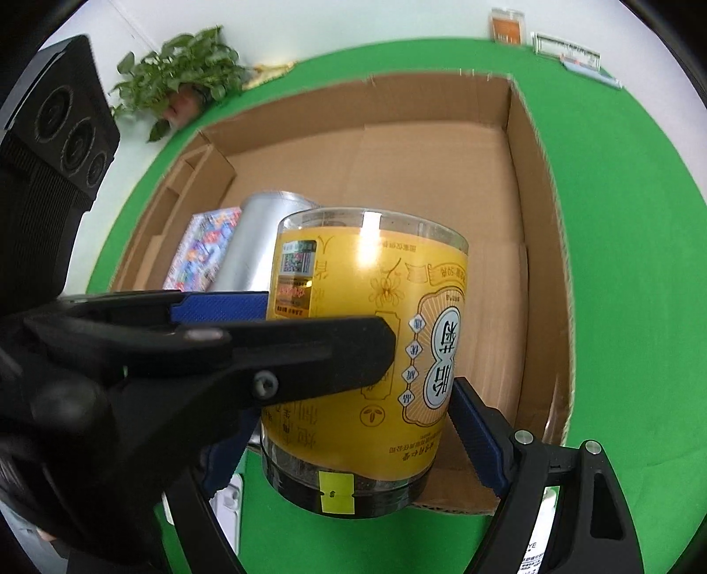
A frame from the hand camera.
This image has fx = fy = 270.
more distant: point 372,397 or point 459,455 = Point 459,455.
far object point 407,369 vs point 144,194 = Point 144,194.
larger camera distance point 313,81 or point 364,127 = Point 313,81.
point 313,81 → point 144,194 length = 505 mm.
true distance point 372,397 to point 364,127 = 317 mm.
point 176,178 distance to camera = 320 mm.
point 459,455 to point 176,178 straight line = 486 mm.
